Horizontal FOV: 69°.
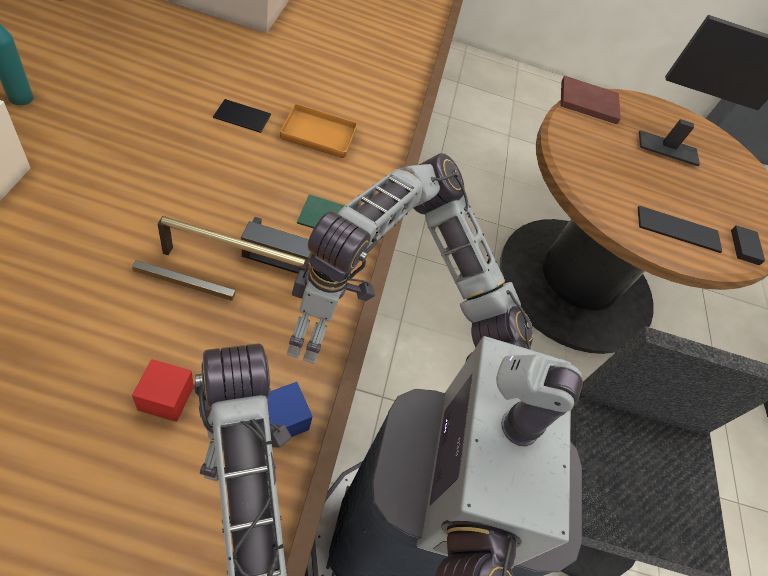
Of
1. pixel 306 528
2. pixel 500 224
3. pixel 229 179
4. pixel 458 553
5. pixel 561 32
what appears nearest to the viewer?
pixel 458 553

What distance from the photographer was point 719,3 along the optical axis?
353.5 cm

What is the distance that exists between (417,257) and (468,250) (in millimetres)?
1650

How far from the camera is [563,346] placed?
2.693 m

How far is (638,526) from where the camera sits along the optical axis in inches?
67.43

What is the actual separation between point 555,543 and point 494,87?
3472mm

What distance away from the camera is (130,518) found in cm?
109.5

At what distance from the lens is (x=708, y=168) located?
2.367 meters

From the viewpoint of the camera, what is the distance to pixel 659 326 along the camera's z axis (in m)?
2.895

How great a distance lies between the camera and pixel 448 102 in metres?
3.637

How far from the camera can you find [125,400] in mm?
1224

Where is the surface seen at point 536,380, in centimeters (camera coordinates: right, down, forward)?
(23.2, 14.1, 85.2)

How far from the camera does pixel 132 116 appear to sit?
172.0 cm

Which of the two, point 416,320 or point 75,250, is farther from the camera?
point 416,320

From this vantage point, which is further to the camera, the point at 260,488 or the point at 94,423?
the point at 94,423

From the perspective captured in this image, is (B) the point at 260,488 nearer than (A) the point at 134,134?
Yes

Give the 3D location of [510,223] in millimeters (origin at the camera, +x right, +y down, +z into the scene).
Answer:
(702, -358, 3107)

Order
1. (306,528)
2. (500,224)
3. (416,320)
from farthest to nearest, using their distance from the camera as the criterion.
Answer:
(500,224) > (416,320) > (306,528)

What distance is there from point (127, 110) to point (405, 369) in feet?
4.766

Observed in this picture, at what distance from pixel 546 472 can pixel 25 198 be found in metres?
1.432

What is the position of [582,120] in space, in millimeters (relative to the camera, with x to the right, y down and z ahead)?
(843, -711, 2379)

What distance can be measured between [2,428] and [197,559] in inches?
19.06

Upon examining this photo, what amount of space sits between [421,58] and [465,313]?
1.411 metres
